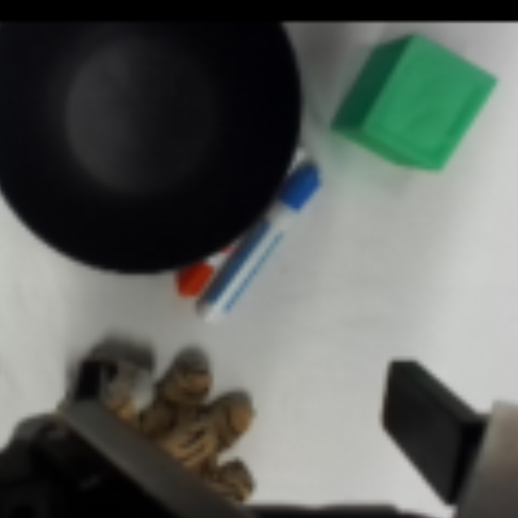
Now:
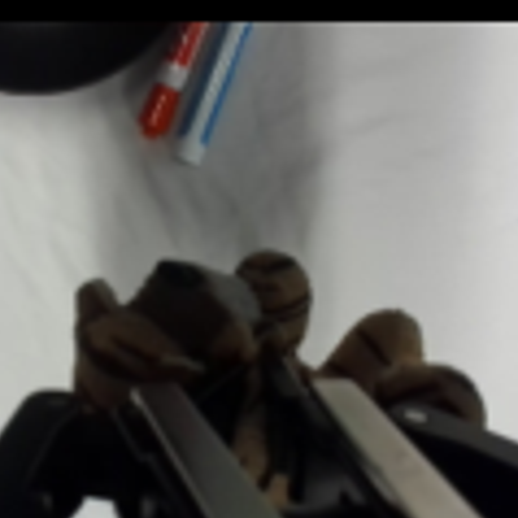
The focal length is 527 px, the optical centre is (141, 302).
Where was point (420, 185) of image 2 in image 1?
[387, 374]
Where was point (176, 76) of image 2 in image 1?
[216, 257]
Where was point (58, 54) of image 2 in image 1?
[125, 222]
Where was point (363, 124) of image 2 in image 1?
[353, 320]
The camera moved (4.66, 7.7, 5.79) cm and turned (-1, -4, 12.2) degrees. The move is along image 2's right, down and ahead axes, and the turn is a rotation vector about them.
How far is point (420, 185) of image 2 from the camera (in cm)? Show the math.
Same point in image 1: (387, 374)
Lens distortion: small
Corrected for the turn = (387, 374) rotated by (1, 4, -12.2) degrees = (442, 308)
Shift in y = 308 - 185 = 123 px
Pixels from centre = 308 - 302 = 6 px
Depth = (focal length · move down - pixels from centre · move ahead) / shift = (527 · 7.7 - 6 · 5.79) / 123 = (4057.9 - 34.74) / 123 = 4023.16 / 123 = 32.7 cm
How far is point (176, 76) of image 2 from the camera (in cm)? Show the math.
Same point in image 1: (216, 257)
Lens distortion: small
Corrected for the turn = (216, 257) rotated by (1, 4, -12.2) degrees = (241, 228)
Shift in y = 228 - 76 = 152 px
Pixels from centre = 228 - 302 = -74 px
Depth = (focal length · move down - pixels from centre · move ahead) / shift = (527 · 7.7 - (-74) · 5.79) / 152 = (4057.9 - (-428.46)) / 152 = 4486.36 / 152 = 29.5 cm
